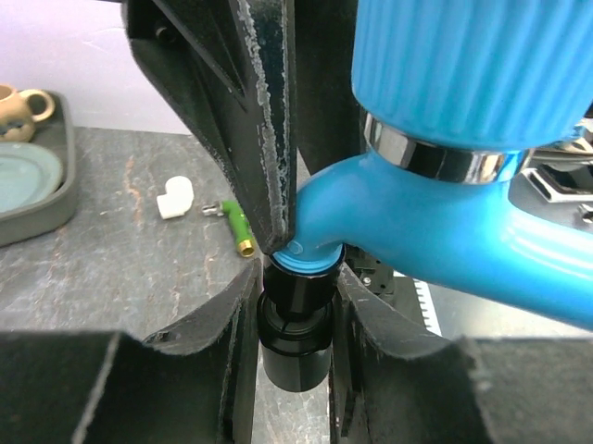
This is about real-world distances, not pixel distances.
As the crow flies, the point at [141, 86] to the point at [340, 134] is sixty-nine centimetres.
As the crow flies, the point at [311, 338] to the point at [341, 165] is six centimetres.
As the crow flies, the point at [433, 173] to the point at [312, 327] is seven centimetres.
